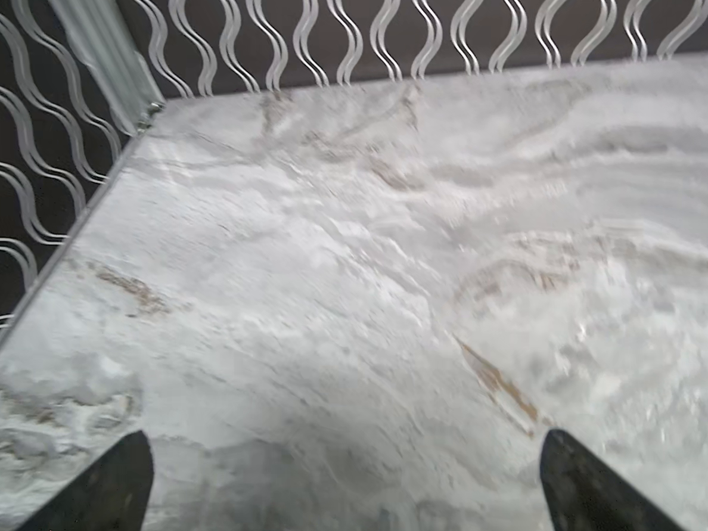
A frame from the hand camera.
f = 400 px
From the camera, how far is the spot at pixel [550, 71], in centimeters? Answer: Estimated at 37 cm.
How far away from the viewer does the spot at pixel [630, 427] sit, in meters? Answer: The depth is 0.18 m.
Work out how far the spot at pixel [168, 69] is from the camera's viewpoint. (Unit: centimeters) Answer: It's 44 cm away.
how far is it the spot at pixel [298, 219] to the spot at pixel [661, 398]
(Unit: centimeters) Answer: Best guess: 23 cm.
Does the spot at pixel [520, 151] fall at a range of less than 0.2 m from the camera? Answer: Nope.
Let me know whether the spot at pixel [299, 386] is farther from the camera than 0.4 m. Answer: Nope.
